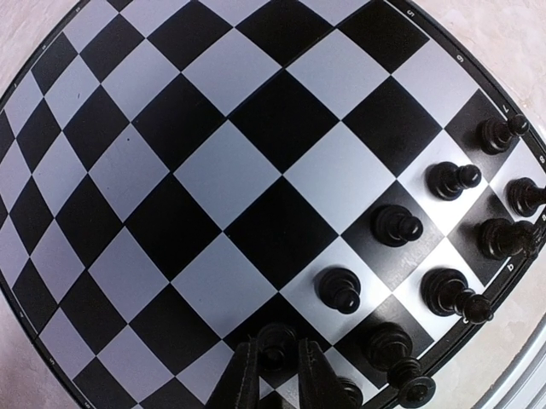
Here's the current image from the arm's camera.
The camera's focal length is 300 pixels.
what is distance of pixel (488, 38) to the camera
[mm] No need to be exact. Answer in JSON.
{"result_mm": 124}
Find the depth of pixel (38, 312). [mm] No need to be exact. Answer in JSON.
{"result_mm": 124}
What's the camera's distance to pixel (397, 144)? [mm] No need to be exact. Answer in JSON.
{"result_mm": 111}
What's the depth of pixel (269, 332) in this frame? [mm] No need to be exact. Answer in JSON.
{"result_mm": 107}
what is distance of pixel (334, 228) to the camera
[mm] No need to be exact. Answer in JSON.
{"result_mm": 112}
